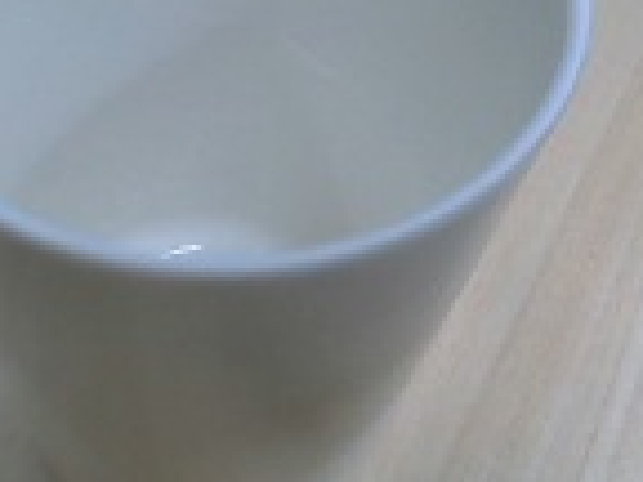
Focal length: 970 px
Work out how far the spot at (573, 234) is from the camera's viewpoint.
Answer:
about 20.5 cm
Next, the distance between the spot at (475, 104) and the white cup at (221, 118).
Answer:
about 5.1 cm
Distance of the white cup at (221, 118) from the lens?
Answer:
about 15.7 cm
